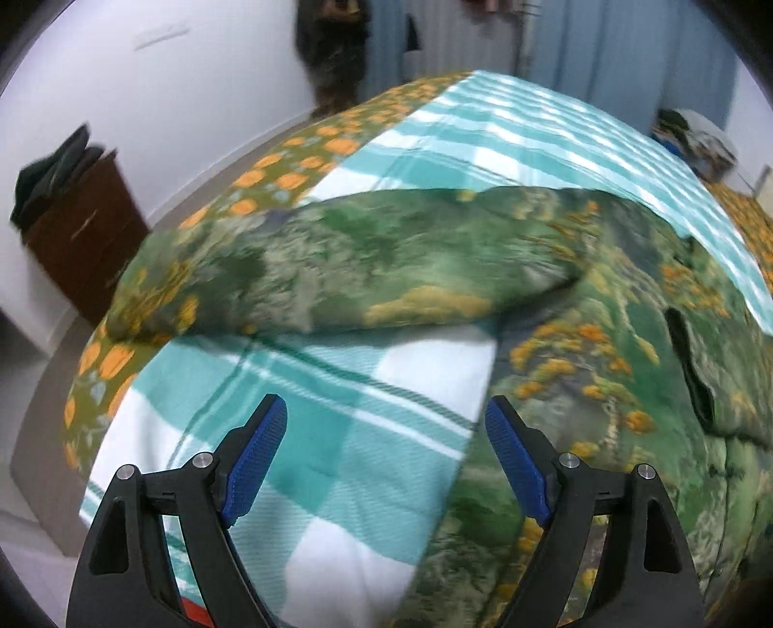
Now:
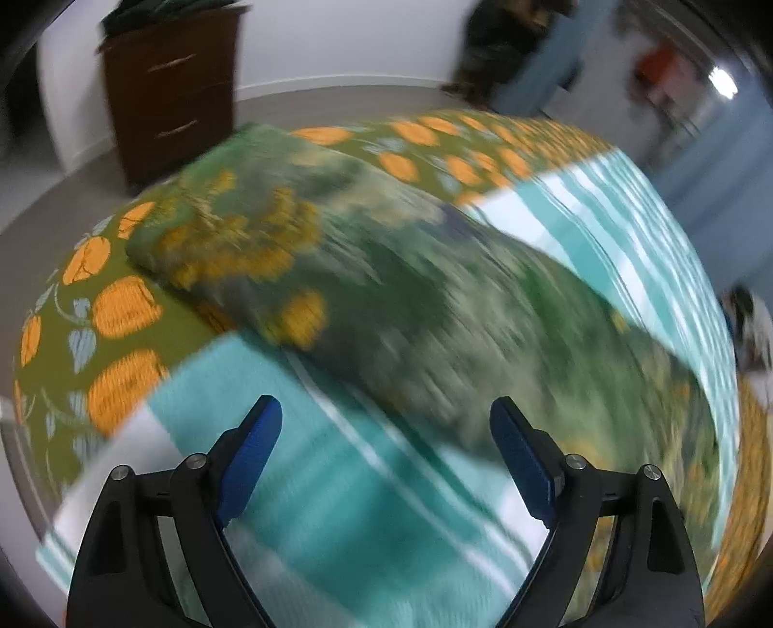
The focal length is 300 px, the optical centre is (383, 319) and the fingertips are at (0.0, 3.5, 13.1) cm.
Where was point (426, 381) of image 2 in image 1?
[263, 310]
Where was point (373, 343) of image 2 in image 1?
[225, 301]
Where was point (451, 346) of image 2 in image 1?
[268, 284]
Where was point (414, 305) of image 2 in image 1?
[244, 273]
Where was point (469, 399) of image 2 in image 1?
[294, 303]
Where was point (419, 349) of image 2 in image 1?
[252, 296]
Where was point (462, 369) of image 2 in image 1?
[284, 289]
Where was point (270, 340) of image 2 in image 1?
[182, 331]
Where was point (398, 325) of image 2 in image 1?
[236, 287]
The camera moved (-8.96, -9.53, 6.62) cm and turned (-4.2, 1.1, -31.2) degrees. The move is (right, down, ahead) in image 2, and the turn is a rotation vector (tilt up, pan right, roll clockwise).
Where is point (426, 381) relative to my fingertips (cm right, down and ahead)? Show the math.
In image 1: (263, 310)
Lens distortion: small
With the camera's turn undone = (263, 310) rotated by (4.2, -1.1, 31.2) degrees = (283, 225)
Parallax in y = 225 − 381 = -156 px
Pixels from centre = 225 − 319 = -94 px
Depth = (focal length × move down − pixels from centre × move ahead) / parallax = (300 × (-9.53) − (-94) × 6.62) / (-156) = (-2859 − (-622.28)) / (-156) = -2236.72 / (-156) = 14.3 cm
Right of the camera = (x − centre x) × depth / focal length = (426 − 383) × 14.3 / 300 = 2.0 cm
Down from the camera = (y − centre y) × depth / focal length = (381 − 319) × 14.3 / 300 = 3.0 cm
From the fingertips = (right, down, depth) − fingertips = (2.0, 3.0, 14.3) − (0.0, 3.5, 13.1) = (2.0, -0.5, 1.2) cm
Between the fingers? maybe
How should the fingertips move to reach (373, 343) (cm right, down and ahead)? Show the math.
In image 1: (225, 301)
Lens distortion: too large to triangulate
Depth by eye ≈ 13.7 cm
Right of the camera = (x − centre x) × depth / focal length = (373 − 383) × 13.7 / 300 = -0.5 cm
Down from the camera = (y − centre y) × depth / focal length = (343 − 319) × 13.7 / 300 = 1.1 cm
From the fingertips = (right, down, depth) − fingertips = (-0.5, 1.1, 13.7) − (0.0, 3.5, 13.1) = (-0.5, -2.4, 0.6) cm
Between the fingers? no
